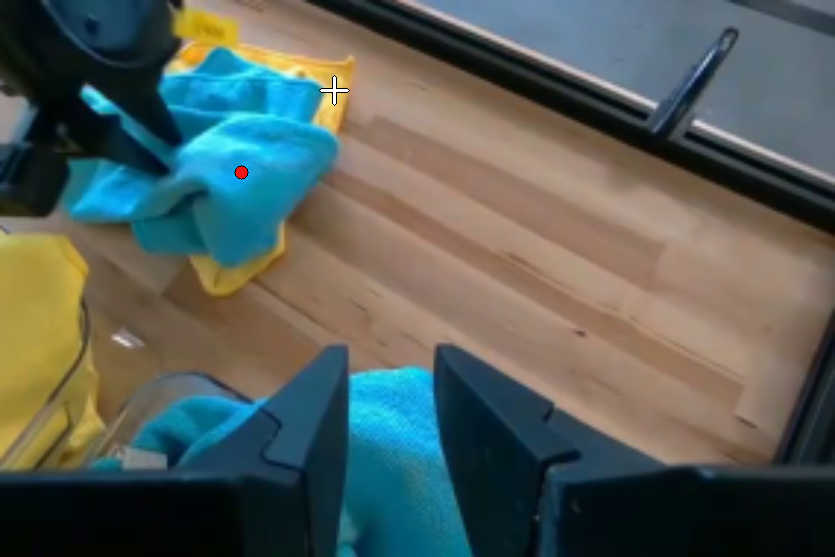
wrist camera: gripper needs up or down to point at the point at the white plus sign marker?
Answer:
up
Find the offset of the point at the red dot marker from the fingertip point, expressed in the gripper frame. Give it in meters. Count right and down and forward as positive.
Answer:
[-0.078, -0.010, 0.214]
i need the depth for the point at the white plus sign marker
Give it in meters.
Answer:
0.393
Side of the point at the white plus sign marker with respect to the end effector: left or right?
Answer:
left
